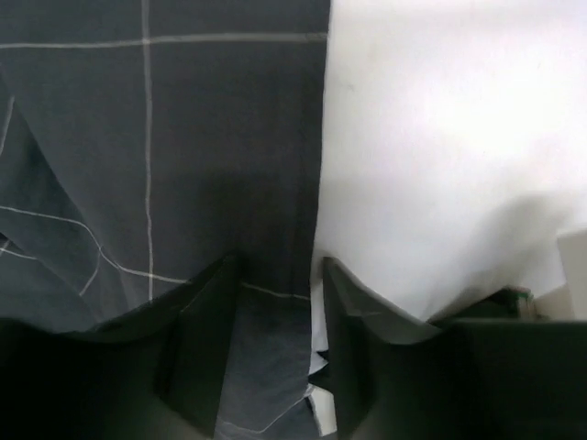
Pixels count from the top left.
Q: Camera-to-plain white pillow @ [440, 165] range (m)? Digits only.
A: 0.132
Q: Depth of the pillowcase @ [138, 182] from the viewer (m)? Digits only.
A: 0.148
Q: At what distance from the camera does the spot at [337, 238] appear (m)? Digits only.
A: 0.143
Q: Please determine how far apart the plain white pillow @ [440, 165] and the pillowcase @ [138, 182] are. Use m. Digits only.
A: 0.119
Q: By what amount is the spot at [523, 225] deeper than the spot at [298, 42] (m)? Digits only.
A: 0.034
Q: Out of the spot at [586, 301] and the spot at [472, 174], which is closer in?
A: spot at [586, 301]
